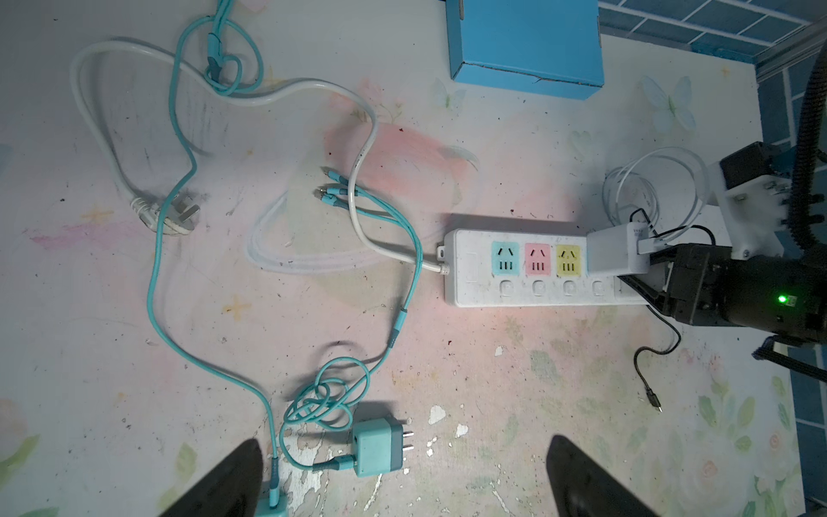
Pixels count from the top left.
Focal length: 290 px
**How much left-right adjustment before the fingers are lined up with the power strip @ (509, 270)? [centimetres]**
11.4 centimetres to the right

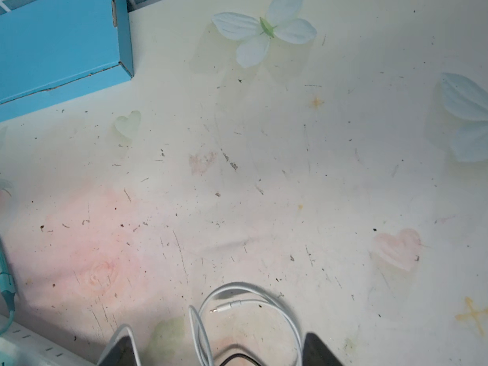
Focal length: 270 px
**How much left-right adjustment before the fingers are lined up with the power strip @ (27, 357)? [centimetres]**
17.1 centimetres to the left

